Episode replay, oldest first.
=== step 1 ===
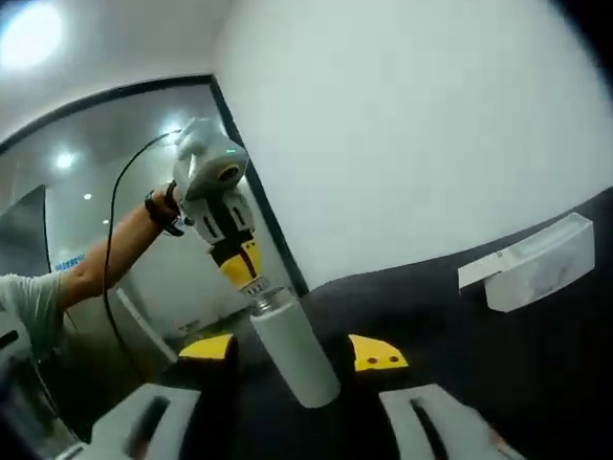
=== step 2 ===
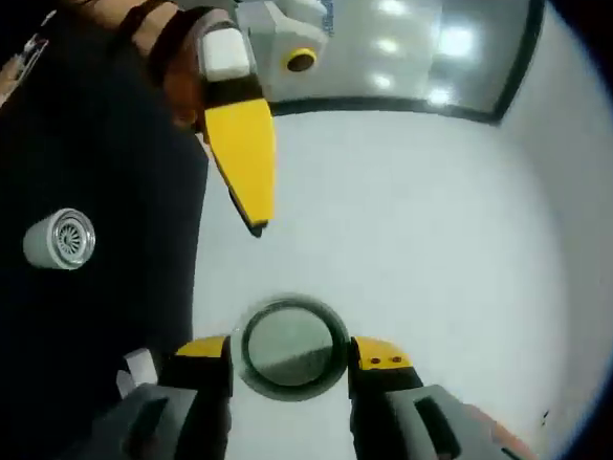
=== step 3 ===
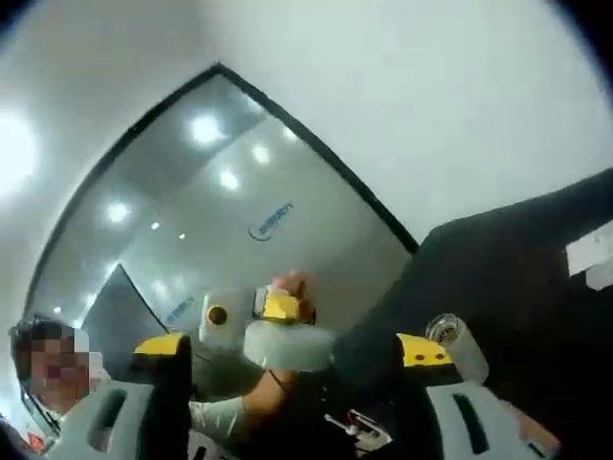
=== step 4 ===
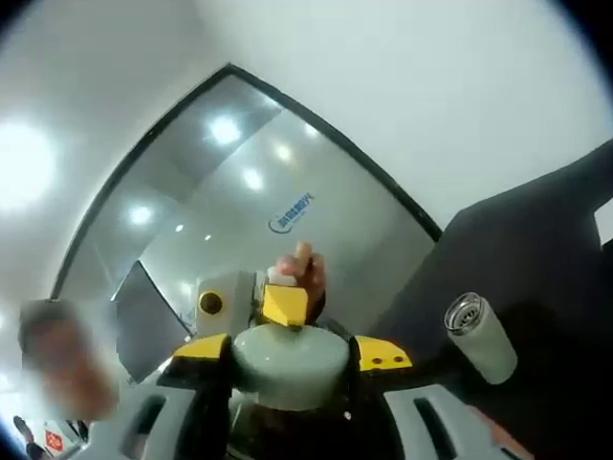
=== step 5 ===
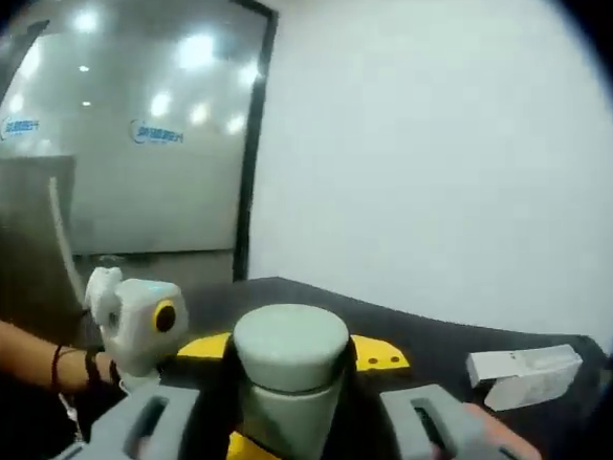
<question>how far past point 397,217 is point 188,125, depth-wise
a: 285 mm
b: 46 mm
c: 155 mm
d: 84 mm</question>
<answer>c</answer>
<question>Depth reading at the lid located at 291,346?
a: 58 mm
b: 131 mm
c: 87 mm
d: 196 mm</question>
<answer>c</answer>
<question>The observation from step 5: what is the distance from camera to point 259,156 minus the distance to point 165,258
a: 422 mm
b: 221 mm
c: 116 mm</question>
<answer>b</answer>
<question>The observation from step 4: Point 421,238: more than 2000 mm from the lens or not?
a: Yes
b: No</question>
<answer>b</answer>
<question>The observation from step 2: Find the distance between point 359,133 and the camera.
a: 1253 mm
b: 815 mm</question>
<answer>b</answer>
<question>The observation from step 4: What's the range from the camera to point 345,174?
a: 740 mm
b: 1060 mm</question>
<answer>b</answer>
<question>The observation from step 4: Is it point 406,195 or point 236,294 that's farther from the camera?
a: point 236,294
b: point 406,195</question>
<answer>b</answer>
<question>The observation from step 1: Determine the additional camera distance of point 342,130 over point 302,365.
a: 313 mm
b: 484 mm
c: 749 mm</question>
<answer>b</answer>
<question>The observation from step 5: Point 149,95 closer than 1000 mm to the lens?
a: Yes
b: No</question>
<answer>a</answer>
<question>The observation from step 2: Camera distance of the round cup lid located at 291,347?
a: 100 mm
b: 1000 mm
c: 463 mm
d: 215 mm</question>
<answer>a</answer>
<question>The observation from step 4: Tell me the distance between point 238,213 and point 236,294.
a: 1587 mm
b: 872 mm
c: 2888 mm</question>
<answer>b</answer>
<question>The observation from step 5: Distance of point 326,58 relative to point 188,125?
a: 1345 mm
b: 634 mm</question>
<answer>b</answer>
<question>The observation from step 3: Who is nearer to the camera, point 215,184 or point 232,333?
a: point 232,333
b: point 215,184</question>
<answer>a</answer>
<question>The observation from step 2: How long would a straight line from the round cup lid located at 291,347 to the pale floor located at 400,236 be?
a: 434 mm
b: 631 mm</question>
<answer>b</answer>
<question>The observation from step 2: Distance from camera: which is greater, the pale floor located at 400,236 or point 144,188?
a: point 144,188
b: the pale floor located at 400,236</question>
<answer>b</answer>
